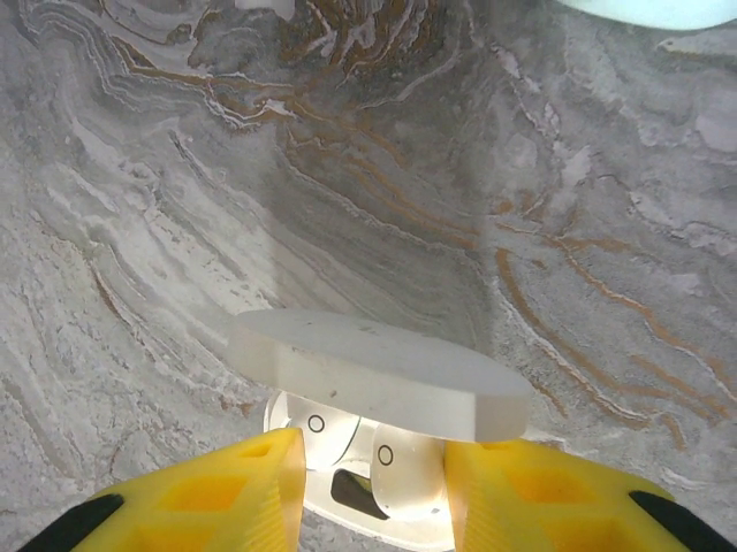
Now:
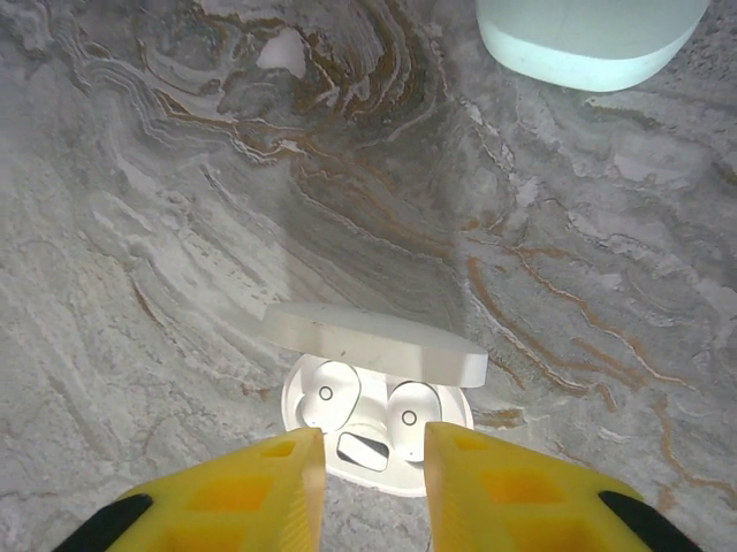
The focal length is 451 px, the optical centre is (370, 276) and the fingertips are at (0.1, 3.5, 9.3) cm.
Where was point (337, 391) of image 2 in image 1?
[331, 423]
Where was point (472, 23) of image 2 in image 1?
out of view
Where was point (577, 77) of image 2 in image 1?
[650, 11]
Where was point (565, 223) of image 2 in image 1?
[627, 207]
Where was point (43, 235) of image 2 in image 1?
out of view
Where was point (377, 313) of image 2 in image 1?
[381, 325]
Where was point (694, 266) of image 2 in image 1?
out of view
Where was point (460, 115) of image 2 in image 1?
[490, 66]
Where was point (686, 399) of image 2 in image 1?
out of view
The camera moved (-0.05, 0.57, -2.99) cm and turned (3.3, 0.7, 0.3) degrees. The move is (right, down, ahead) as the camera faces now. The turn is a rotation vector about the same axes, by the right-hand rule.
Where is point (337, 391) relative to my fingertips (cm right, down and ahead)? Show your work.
Same point in image 1: (331, 423)
Lens distortion: small
Corrected for the turn = (331, 423) rotated by (-3.3, -0.7, -0.3) degrees = (325, 453)
Shift in y = 453 - 391 = 62 px
Pixels from centre = 453 - 276 = 177 px
Depth = (focal length × move down - pixels from centre × move ahead) / shift = (451 × 0.57 - 177 × (-2.99)) / 62 = (257.07 - (-529.23)) / 62 = 786.3 / 62 = 12.7 cm
Right of the camera = (x - centre x) × depth / focal length = (337 - 370) × 12.7 / 451 = -0.9 cm
Down from the camera = (y - centre y) × depth / focal length = (391 - 276) × 12.7 / 451 = 3.2 cm
Offset = (right, down, depth) - fingertips = (-0.9, 3.2, 12.7) - (0.1, 3.5, 9.3) = (-1.0, -0.3, 3.4) cm
Would the fingertips close on that exact spot? no
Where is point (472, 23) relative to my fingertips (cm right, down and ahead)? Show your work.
Same point in image 1: out of view, so can't triangulate
Depth ≈ 15.0 cm
Right of the camera = (x - centre x) × depth / focal length = (472 - 370) × 15.0 / 451 = 3.4 cm
Down from the camera = (y - centre y) × depth / focal length = (23 - 276) × 15.0 / 451 = -8.4 cm
Offset = (right, down, depth) - fingertips = (3.4, -8.4, 15.0) - (0.1, 3.5, 9.3) = (3.3, -11.9, 5.7) cm
Would the fingertips close on that exact spot? no
